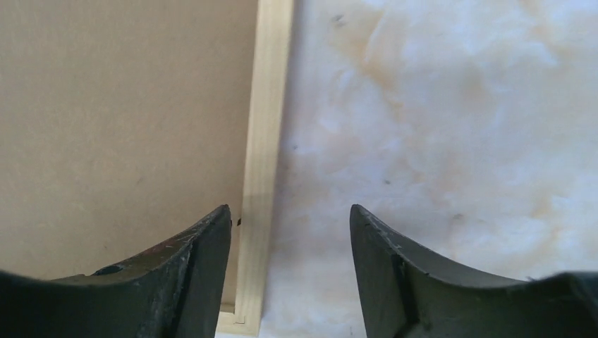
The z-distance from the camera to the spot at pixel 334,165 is one hundred sixty-eight millimetres.
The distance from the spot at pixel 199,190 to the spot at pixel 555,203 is one hundred ninety-nine millimetres.
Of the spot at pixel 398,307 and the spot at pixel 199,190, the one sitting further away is the spot at pixel 199,190.
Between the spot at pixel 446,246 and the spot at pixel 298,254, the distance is eighty-eight millimetres.
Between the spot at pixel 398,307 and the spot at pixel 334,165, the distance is ninety-six millimetres.
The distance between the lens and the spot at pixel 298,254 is one hundred eighty-three millimetres.
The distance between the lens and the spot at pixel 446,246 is one hundred seventy-nine millimetres.
